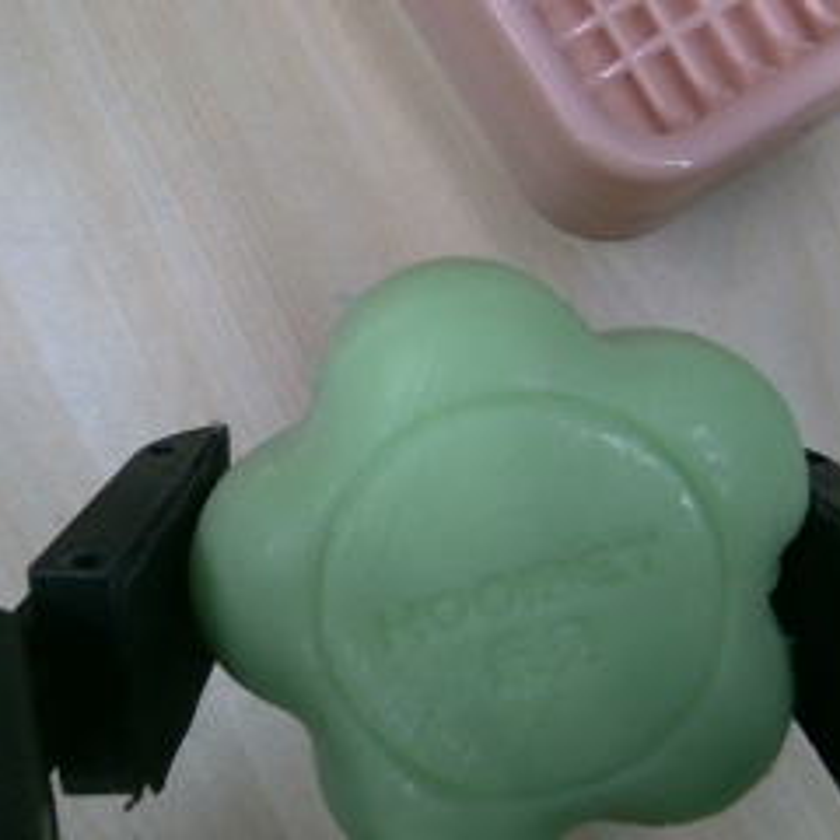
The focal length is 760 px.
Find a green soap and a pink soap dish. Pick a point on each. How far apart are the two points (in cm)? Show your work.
Green soap: at (488, 551), depth ≈ 6.7 cm
Pink soap dish: at (631, 96), depth ≈ 13.9 cm
Difference in the image plane ≈ 7.9 cm
Depth difference = 13.9 - 6.7 = 7.2 cm
Distance = √(difference in the image plane² + depth difference²) = √(7.9² + 7.2²) = 10.7 cm
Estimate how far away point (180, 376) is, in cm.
15.7
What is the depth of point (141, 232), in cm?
15.7
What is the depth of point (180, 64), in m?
0.157
